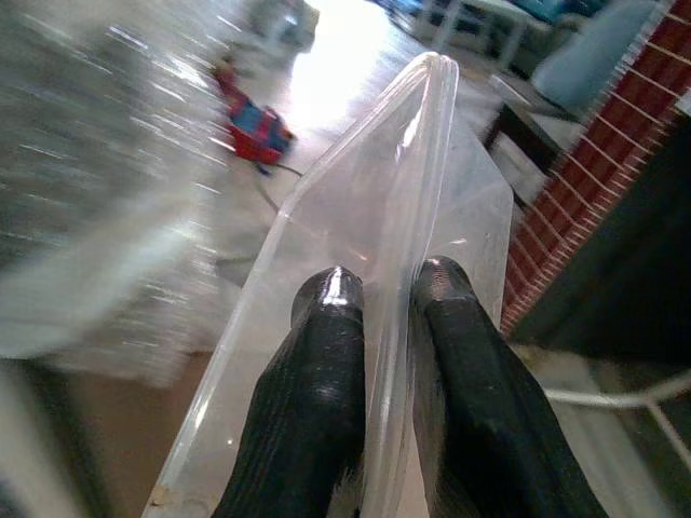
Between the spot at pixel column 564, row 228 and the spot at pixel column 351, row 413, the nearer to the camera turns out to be the spot at pixel column 351, row 413.
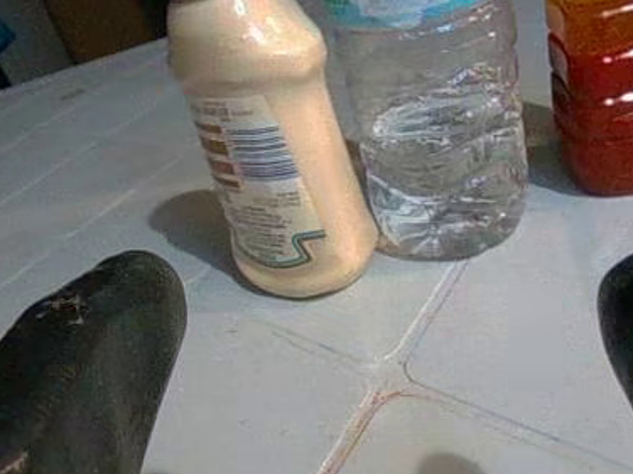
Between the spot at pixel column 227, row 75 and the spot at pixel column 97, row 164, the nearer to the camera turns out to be the spot at pixel column 227, row 75.
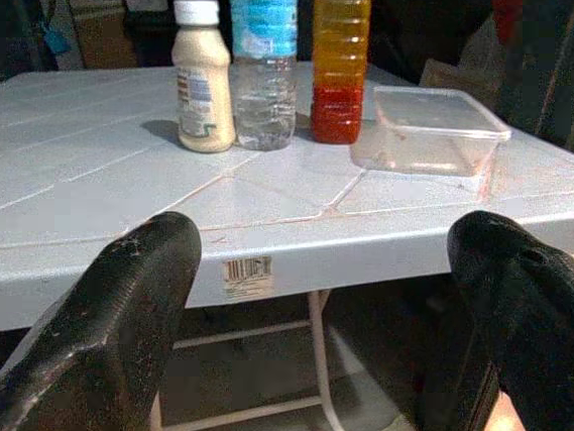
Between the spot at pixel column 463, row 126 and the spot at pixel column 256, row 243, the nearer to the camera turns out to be the spot at pixel column 256, row 243.
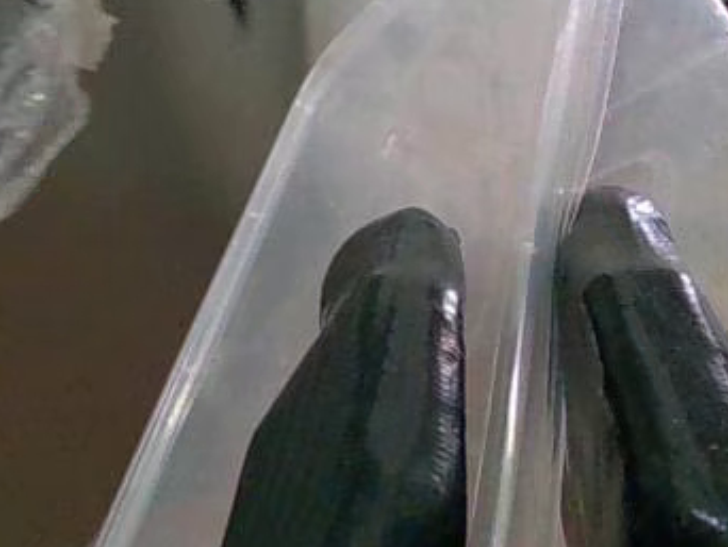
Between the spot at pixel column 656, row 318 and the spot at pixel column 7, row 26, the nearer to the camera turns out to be the spot at pixel column 656, row 318.
